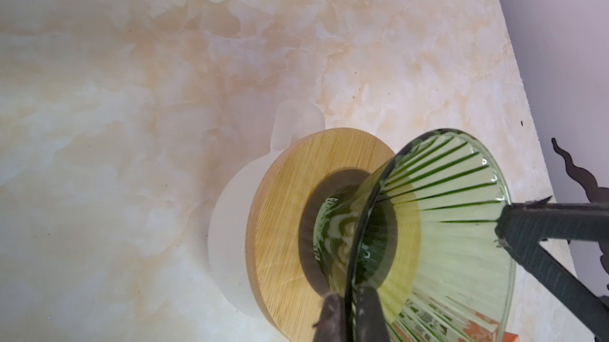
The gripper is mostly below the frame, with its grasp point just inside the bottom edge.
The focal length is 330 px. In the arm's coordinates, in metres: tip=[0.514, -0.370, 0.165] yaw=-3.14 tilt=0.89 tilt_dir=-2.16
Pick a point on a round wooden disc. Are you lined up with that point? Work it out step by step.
Round wooden disc: at (339, 149)
Where the gripper would land if it went straight down: (270, 284)
Offset right in the image ≈ 0.032 m
Offset up in the image ≈ 0.055 m
Image right, in the arm's axes = (cos(yaw), sin(yaw)) = (cos(-3.14), sin(-3.14)) = (-1.000, -0.002)
Image up, in the arm's axes = (-sin(yaw), cos(yaw)) = (0.002, -1.000)
Move = offset right × image right + offset up × image up = 0.032 × (-1.000, -0.002) + 0.055 × (0.002, -1.000) = (-0.032, -0.055) m
New position = tip + move = (0.514, -0.370) + (-0.032, -0.055) = (0.482, -0.425) m
Distance to move = √((-0.032)² + (-0.055)²) = 0.064 m
Lined up (within 0.02 m)? 0.064 ≥ 0.02, so no
